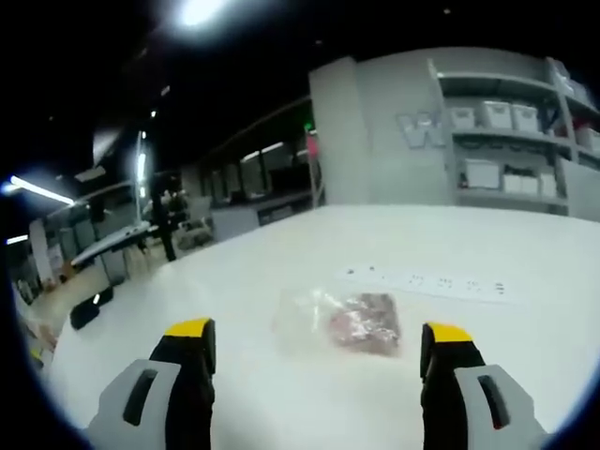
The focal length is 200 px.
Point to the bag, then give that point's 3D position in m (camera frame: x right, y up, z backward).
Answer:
(342,321), at (0.031, -0.093, -0.195)

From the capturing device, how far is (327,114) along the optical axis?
2.70 meters

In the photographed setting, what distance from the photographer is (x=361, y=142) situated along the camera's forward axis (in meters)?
2.62

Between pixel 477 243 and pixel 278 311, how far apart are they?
0.42m

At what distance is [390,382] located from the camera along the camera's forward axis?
0.12 m

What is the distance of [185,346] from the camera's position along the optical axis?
6.4cm

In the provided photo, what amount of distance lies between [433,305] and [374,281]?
10.1cm

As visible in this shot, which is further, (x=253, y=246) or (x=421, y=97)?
(x=421, y=97)

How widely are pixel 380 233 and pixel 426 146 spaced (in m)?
2.67

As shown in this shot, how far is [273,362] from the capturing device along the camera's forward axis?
0.16 metres

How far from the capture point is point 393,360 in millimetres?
142

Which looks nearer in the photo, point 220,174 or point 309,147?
point 309,147

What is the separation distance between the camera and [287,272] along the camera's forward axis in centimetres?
36.0

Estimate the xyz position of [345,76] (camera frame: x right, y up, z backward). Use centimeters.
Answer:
(48.8, 242.6, -233.5)

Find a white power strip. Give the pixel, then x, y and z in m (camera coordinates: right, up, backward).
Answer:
(427, 283), at (0.162, -0.072, -0.246)

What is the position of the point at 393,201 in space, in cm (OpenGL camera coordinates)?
(118.3, 47.7, -277.0)

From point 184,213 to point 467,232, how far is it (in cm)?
414.4

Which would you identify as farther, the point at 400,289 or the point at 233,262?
the point at 233,262

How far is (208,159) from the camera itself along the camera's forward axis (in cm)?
428.9
